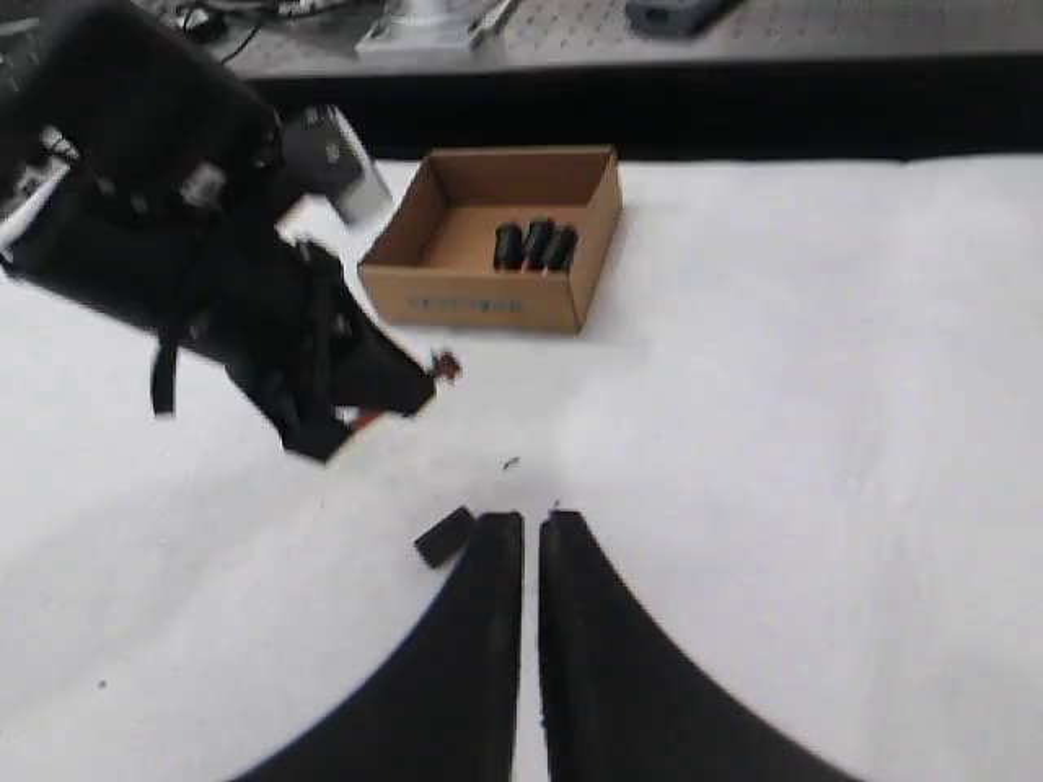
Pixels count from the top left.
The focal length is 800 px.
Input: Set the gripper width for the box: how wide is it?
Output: approx. 6.5 inches
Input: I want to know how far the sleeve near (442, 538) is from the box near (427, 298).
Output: approx. 6.8 inches
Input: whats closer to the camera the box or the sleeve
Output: the sleeve
